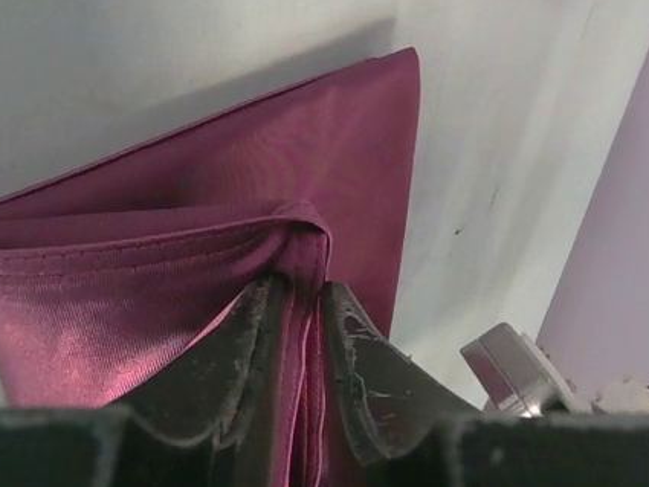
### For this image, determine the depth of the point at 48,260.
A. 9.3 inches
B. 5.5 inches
B

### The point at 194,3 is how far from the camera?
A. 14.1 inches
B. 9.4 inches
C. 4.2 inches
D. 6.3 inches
D

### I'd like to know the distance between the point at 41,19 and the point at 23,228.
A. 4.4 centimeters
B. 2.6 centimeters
A

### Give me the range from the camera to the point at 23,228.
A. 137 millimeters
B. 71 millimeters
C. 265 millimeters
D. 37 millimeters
A

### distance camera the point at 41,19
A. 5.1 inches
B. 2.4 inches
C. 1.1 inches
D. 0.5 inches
A

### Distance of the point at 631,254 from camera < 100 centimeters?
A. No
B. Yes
B

